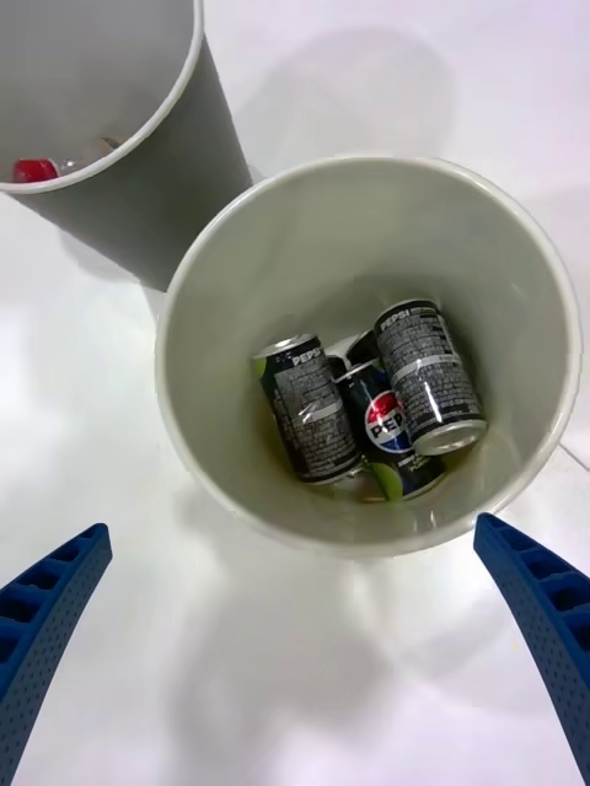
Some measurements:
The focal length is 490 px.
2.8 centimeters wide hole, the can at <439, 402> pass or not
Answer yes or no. no
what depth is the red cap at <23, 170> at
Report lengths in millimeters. 387 millimeters
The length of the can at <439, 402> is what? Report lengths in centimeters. 10.7 centimeters
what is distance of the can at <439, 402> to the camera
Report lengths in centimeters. 30.9 centimeters
